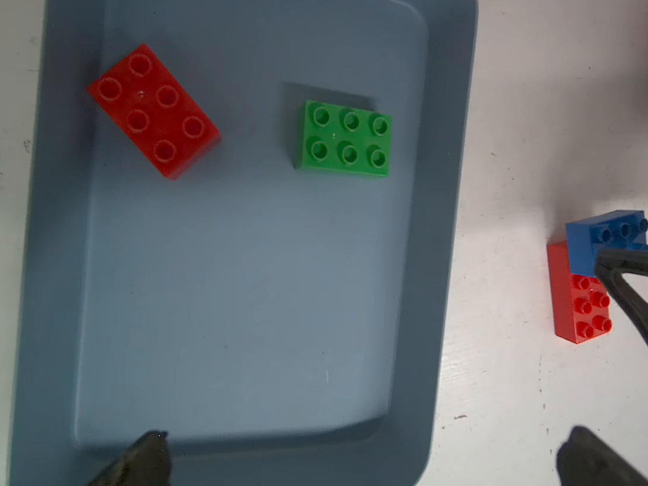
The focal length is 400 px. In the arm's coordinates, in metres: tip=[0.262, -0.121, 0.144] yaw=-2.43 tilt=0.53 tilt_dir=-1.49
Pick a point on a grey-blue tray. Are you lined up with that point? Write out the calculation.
Grey-blue tray: at (238, 305)
Where the gripper would land: (290, 307)
Gap right in the image: about -0.028 m
Gap up in the image: about 0.003 m
Image right, in the arm's axes = (cos(yaw), sin(yaw)) = (cos(-2.43), sin(-2.43)) = (-0.757, -0.653)
Image up, in the arm's axes = (-sin(yaw), cos(yaw)) = (0.653, -0.757)
Move = gap right * image right + gap up * image up = -0.028 * (-0.757, -0.653) + 0.003 * (0.653, -0.757) = (0.023, 0.016) m
Target = tip + move = (0.262, -0.121) + (0.023, 0.016) = (0.285, -0.105) m
Length of the move = sqrt(0.023^2 + 0.016^2) = 0.028 m
Lined up (within 0.02 m)? 0.028 >= 0.02, so no
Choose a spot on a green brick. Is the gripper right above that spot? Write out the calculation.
Green brick: at (346, 139)
Where the gripper would land: (290, 307)
Gap right in the image: about 0.027 m
Gap up in the image: about 0.086 m
Image right, in the arm's axes = (cos(yaw), sin(yaw)) = (cos(-2.43), sin(-2.43)) = (-0.757, -0.653)
Image up, in the arm's axes = (-sin(yaw), cos(yaw)) = (0.653, -0.757)
Move = gap right * image right + gap up * image up = 0.027 * (-0.757, -0.653) + 0.086 * (0.653, -0.757) = (0.036, -0.083) m
Target = tip + move = (0.262, -0.121) + (0.036, -0.083) = (0.298, -0.204) m
Length of the move = sqrt(0.036^2 + (-0.083)^2) = 0.090 m
Lined up (within 0.02 m)? 0.090 >= 0.02, so no
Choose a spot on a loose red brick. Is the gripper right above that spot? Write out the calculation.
Loose red brick: at (152, 109)
Where the gripper would land: (290, 307)
Gap right in the image: about -0.063 m
Gap up in the image: about 0.094 m
Image right, in the arm's axes = (cos(yaw), sin(yaw)) = (cos(-2.43), sin(-2.43)) = (-0.757, -0.653)
Image up, in the arm's axes = (-sin(yaw), cos(yaw)) = (0.653, -0.757)
Move = gap right * image right + gap up * image up = -0.063 * (-0.757, -0.653) + 0.094 * (0.653, -0.757) = (0.109, -0.030) m
Target = tip + move = (0.262, -0.121) + (0.109, -0.030) = (0.371, -0.151) m
Length of the move = sqrt(0.109^2 + (-0.030)^2) = 0.113 m
Lined up (within 0.02 m)? 0.113 >= 0.02, so no
